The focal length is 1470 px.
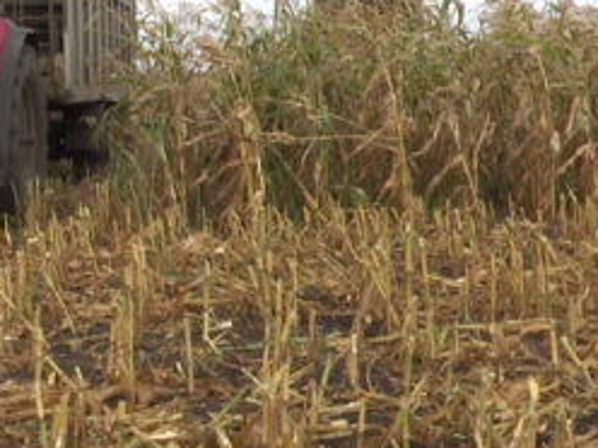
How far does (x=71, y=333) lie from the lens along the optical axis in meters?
5.58

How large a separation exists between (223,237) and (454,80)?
1.69 meters

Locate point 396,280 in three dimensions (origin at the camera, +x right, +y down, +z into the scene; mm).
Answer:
(424, 246, 6511)

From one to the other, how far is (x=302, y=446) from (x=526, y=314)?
7.04 feet

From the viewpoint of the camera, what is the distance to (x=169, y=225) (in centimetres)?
762

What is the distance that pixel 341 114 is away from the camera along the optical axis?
348 inches

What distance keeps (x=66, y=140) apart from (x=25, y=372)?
21.0 ft

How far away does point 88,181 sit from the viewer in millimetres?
10664

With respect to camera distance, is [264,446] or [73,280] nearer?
[264,446]

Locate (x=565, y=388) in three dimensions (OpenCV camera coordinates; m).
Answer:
(0.84, 0.52, 4.76)

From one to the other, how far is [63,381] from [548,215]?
4.59 meters

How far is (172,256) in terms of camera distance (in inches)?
269

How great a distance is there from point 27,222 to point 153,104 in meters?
1.10

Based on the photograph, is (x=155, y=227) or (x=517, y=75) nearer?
(x=155, y=227)

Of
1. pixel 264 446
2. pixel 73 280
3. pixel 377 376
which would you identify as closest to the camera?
pixel 264 446

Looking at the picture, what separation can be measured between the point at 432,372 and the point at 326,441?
2.29 ft

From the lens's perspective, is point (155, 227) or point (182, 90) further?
point (182, 90)

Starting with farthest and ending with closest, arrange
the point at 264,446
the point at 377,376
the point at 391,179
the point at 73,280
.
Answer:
1. the point at 391,179
2. the point at 73,280
3. the point at 377,376
4. the point at 264,446

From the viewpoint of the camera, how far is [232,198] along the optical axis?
852cm

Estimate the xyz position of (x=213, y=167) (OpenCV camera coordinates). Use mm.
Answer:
(-503, -333, 8607)

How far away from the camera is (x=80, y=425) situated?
13.2ft

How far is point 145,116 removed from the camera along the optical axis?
879cm

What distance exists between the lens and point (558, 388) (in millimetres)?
4688
